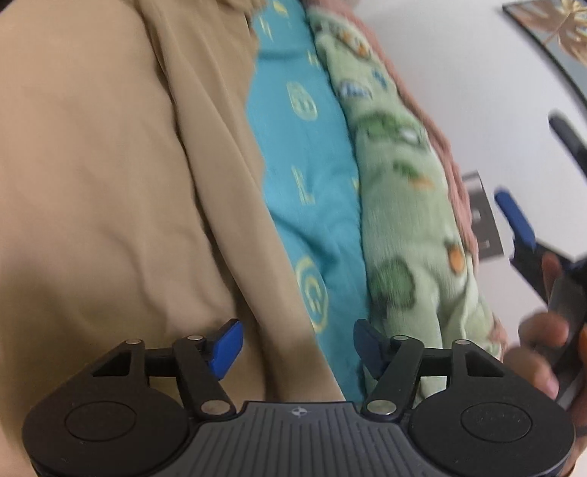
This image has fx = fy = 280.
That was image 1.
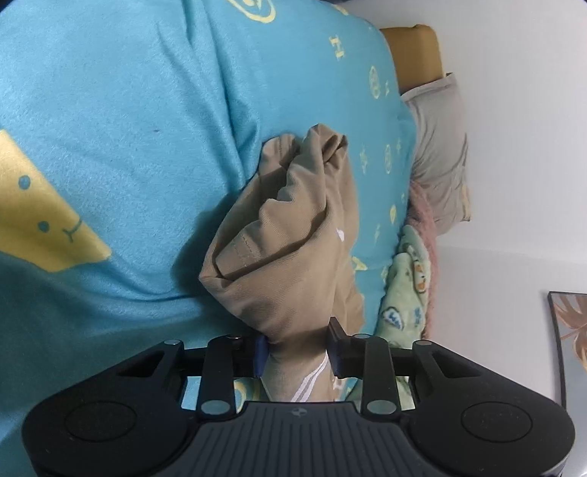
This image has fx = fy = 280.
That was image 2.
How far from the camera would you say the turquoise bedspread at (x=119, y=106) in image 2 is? 11.8 cm
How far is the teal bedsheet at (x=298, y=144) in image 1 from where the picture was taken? 41.8 cm
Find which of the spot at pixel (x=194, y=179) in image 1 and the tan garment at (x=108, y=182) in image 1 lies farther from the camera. The spot at pixel (x=194, y=179) in image 1
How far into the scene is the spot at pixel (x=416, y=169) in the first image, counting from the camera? 48.2 cm
